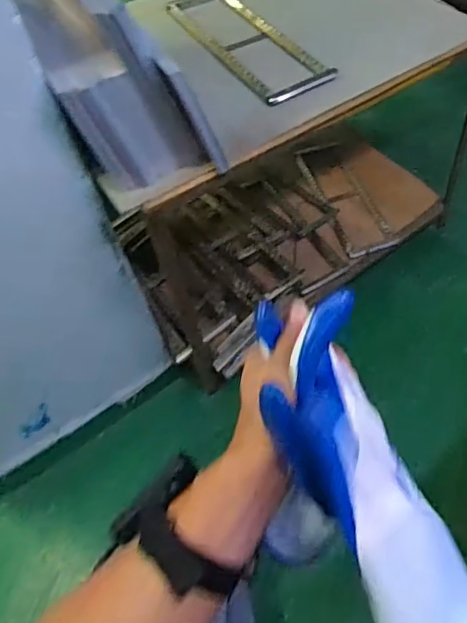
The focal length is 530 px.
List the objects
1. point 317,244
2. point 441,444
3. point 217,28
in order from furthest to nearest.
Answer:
1. point 317,244
2. point 441,444
3. point 217,28

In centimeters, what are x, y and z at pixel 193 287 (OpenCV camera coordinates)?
(-9.7, -8.9, 154.9)

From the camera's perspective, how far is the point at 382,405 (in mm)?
1603

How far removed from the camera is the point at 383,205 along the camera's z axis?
1738mm

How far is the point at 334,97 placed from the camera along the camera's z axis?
1.419 m

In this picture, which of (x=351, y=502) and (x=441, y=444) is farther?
(x=441, y=444)

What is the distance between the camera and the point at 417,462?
1.555 m

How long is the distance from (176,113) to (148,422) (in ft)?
3.267

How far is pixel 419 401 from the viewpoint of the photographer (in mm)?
1585

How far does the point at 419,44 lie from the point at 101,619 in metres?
1.437

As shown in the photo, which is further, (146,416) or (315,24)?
(146,416)

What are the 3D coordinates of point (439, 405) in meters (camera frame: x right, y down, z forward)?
(0.613, 0.256, 1.571)

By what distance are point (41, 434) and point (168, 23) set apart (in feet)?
3.551

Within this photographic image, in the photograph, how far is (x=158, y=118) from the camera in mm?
868

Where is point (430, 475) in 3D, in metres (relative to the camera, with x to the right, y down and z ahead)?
(0.560, 0.429, 1.542)

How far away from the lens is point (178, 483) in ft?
1.525

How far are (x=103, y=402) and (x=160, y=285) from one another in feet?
1.118

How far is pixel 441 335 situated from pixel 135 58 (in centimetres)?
123.3

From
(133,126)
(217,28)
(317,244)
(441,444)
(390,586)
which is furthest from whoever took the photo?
(317,244)

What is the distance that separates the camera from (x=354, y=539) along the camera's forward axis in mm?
355

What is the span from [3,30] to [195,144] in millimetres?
339

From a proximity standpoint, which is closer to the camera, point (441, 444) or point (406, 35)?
point (406, 35)

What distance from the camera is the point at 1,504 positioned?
1585 millimetres
